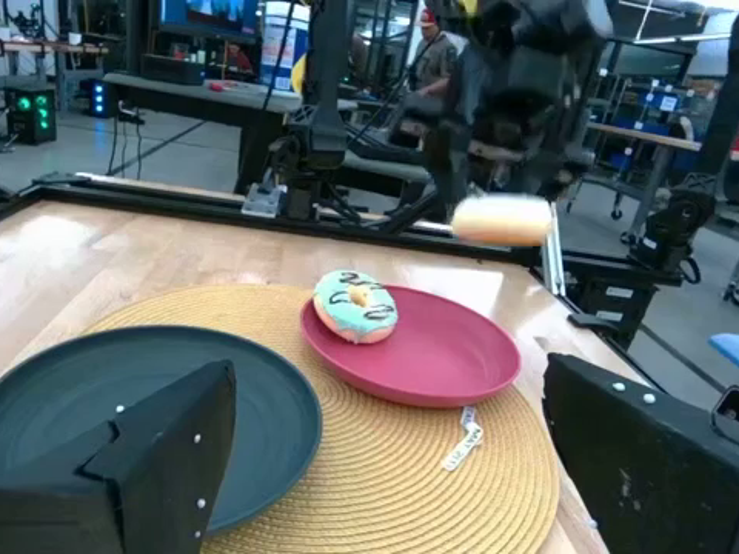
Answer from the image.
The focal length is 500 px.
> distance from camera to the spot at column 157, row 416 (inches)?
2.9 inches
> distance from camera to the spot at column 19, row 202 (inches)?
24.8 inches
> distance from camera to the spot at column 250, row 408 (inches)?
13.4 inches
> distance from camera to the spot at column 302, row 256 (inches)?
26.1 inches
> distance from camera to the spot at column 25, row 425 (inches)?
10.8 inches
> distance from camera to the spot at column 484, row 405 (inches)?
16.2 inches
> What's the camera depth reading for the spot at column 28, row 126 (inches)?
140.6 inches
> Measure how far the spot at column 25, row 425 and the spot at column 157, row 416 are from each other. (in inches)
10.6 inches
